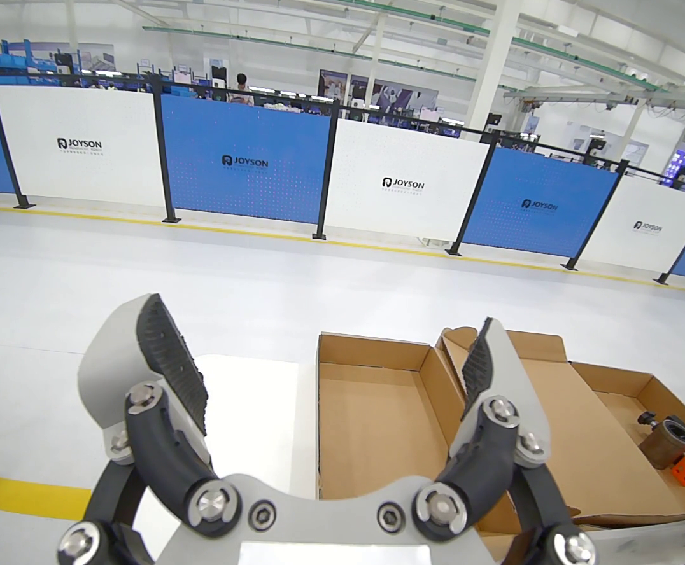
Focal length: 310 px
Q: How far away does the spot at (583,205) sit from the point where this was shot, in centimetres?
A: It's 312.4 centimetres away.
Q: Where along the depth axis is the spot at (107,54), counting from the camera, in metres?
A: Around 3.856 metres.
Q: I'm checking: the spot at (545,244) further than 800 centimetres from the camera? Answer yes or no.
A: no
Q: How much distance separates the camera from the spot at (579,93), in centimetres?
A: It's roughly 497.0 centimetres from the lens.
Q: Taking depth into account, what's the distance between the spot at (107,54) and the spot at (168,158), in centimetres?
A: The distance is about 293.8 centimetres.
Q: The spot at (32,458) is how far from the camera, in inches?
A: It's about 33.6 inches away.
